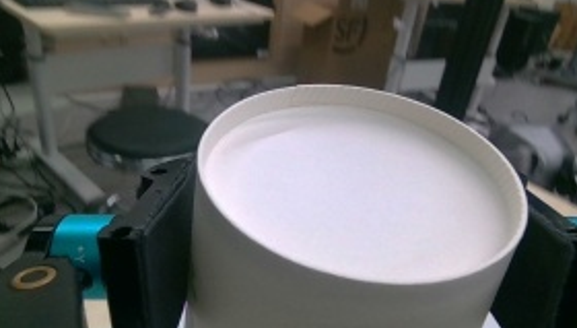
From where this photo was taken, how far away is the cup near <357, 194>, in m? Return JSON. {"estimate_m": 0.08}
Can you measure the cup near <357, 194> to pixel <557, 69>, in m? Return JSON. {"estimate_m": 4.77}
What's the distance between pixel <553, 116> and pixel <118, 83>, in m? Return JSON. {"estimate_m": 2.77}
Pixel <229, 230> and pixel <557, 69>: which is further from the camera? Return JSON. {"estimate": "pixel <557, 69>"}
please estimate depth for pixel <530, 135>
Answer in m. Return JSON. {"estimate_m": 1.93}
Tell which is farther away: pixel <192, 83> or pixel <118, 83>. Return JSON. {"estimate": "pixel <192, 83>"}
distance camera pixel <126, 141>
Answer in m. Return JSON. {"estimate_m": 1.09}
Find the depth of pixel <553, 116>. Answer in m. Return JSON. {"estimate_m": 3.04}
